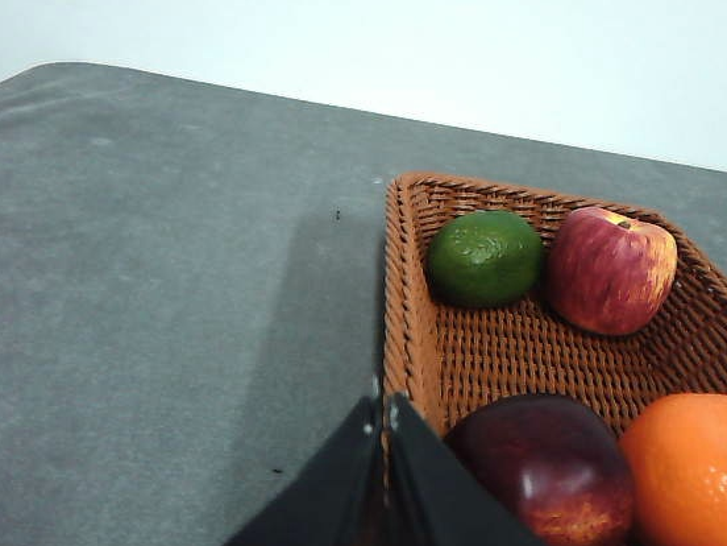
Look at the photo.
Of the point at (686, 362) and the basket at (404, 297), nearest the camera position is the basket at (404, 297).
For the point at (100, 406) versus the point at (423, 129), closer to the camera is the point at (100, 406).
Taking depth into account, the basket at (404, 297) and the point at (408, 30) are 487 mm apart.
